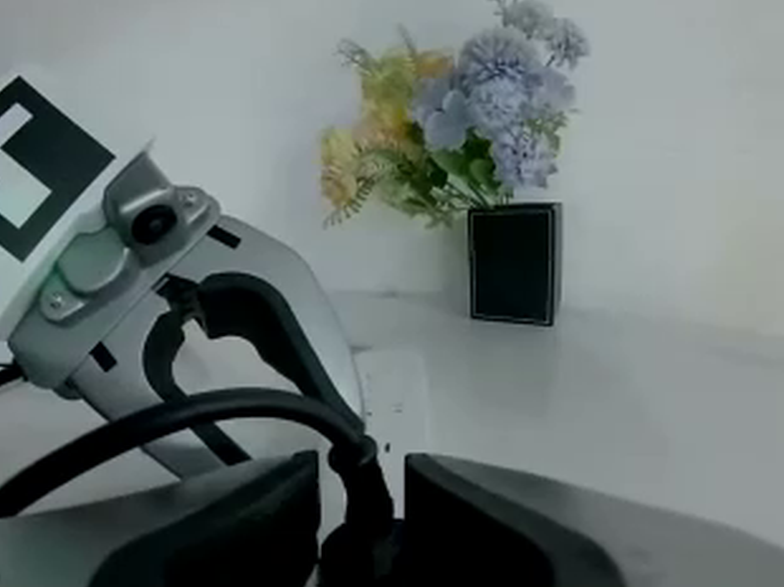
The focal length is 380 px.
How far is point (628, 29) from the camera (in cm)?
37.1
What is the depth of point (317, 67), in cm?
51.3
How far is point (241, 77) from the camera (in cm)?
55.6
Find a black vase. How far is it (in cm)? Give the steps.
Location: (509, 264)
Endpoints: (469, 264), (560, 264)
Size in the image = 560 - 469 = 91 px
Real size ~ 9.2 cm
Depth = focal length * real size / size in the image = 380 * 9.2 / 91 = 38.4 cm
